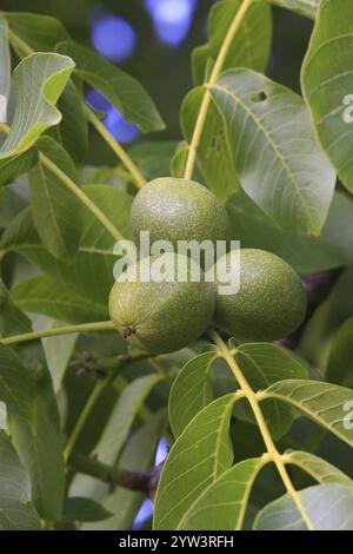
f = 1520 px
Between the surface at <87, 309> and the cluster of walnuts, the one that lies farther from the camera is the surface at <87, 309>.
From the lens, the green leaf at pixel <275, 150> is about 74 cm away.
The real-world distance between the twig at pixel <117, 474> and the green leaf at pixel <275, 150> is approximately 23 cm.
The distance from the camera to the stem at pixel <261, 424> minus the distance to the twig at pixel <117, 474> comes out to -23 cm.
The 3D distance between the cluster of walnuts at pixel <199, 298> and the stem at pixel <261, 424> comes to 7 cm.
